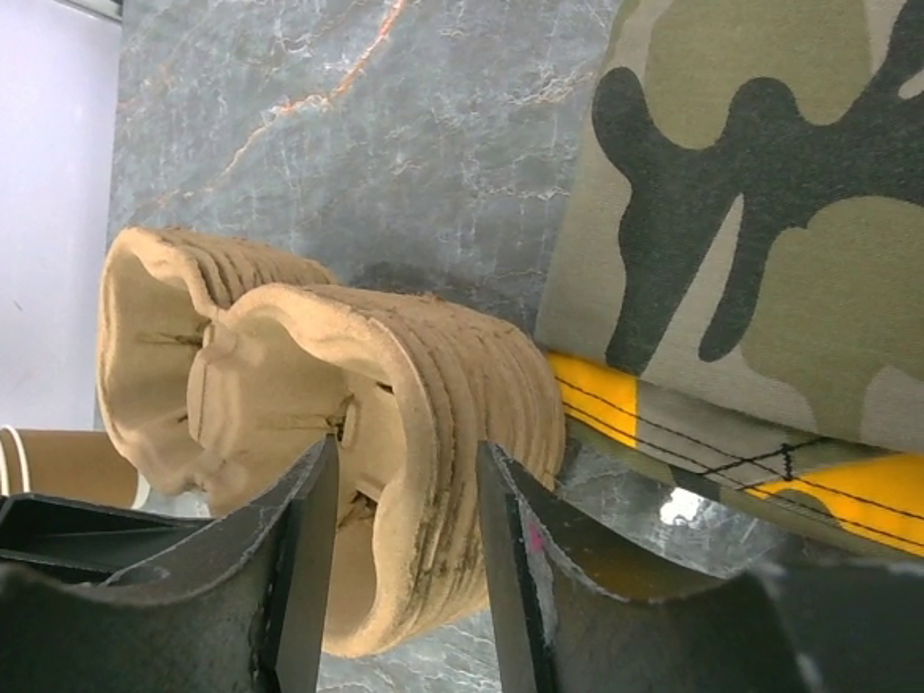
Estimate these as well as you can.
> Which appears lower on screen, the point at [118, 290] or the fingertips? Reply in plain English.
In the picture, the fingertips appear lower than the point at [118, 290].
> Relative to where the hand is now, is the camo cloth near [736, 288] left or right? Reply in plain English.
From what I can see, right.
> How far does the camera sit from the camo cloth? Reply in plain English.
The camo cloth sits about 166 mm away.
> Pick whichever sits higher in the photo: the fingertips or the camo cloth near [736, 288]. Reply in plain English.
The camo cloth near [736, 288] is higher in the photo.
